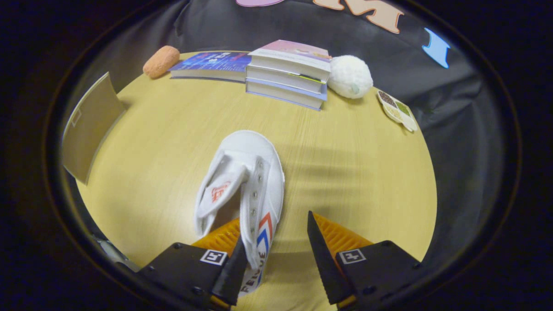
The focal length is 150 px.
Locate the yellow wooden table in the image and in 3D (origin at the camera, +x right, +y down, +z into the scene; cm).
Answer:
[355, 172], at (13.4, 3.3, 22.8)

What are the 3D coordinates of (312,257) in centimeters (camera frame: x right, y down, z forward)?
(4.5, 15.5, 15.1)

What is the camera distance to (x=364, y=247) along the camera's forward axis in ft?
0.207

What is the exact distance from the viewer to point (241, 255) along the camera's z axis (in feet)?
0.261

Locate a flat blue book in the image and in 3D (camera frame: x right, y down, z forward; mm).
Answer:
(212,65), at (-175, -274, 302)

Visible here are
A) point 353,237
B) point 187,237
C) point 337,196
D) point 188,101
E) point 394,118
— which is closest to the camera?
point 353,237

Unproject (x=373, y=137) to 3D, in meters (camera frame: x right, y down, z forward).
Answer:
(0.216, -0.048, 0.283)

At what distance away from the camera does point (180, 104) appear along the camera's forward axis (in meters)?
0.266

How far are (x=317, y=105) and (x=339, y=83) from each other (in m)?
0.105

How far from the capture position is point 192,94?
0.286 metres

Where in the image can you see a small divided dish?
(397,110)

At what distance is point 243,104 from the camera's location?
0.280m

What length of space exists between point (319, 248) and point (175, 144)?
262 millimetres

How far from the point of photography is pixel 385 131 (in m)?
0.305

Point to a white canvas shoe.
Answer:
(245, 172)

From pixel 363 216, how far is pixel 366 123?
24.2cm

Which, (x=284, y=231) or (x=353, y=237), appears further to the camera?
(x=284, y=231)

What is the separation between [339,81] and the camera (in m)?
0.298

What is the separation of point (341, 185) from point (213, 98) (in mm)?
316

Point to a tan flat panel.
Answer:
(90, 126)

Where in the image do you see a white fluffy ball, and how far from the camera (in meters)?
(351, 76), 0.274 meters

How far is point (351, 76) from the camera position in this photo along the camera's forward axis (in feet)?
0.897
